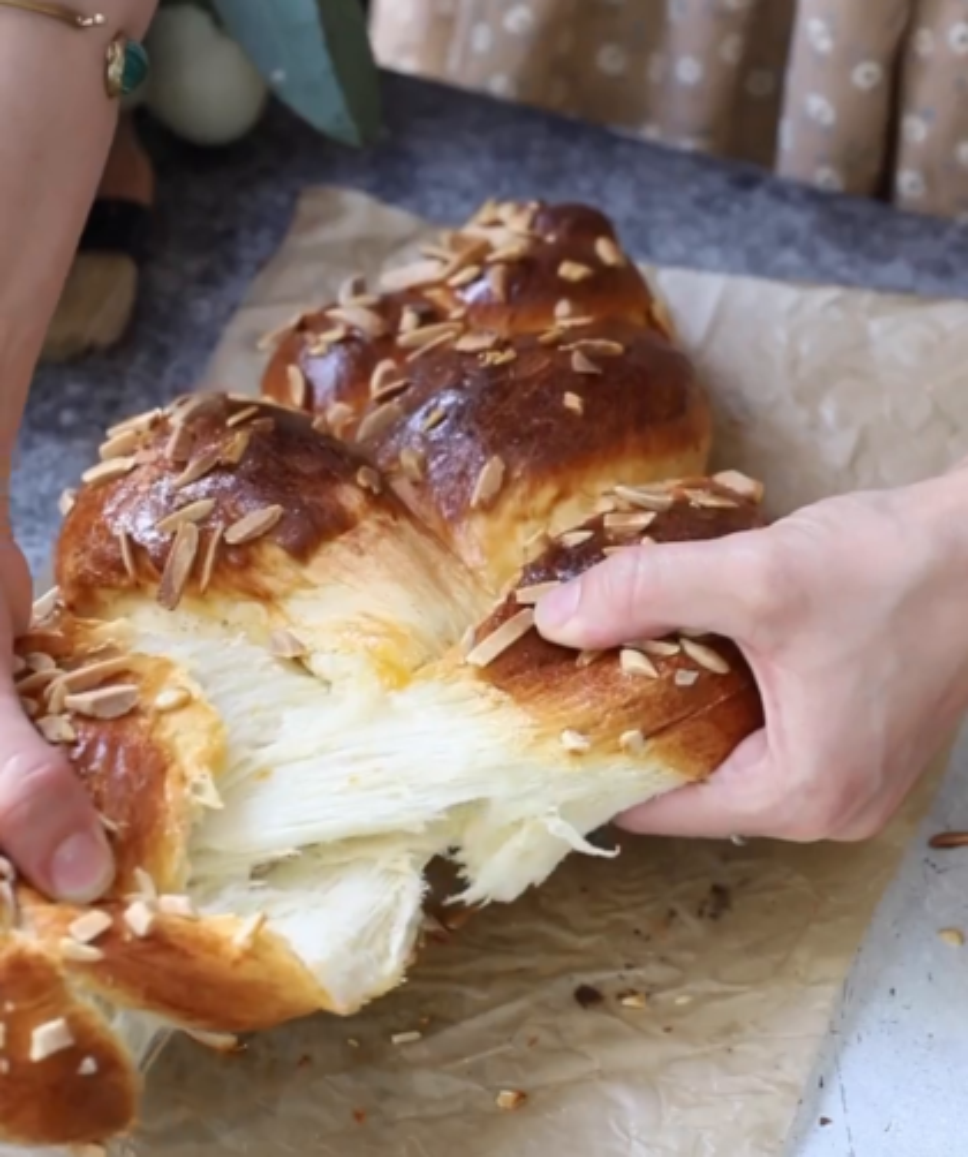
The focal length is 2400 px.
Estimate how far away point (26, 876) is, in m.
0.525
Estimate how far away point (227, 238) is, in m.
0.841
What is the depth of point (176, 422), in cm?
62.8
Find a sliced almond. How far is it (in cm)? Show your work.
Location: (178, 565)
Edges: (167, 609), (192, 524)
Size in the image = sqrt((192 - 167)**2 + (609 - 524)**2) = 89 px
True size ~ 2.2 cm
Depth = focal length * true size / size in the image = 2400 * 2.2 / 89 = 59.3 cm
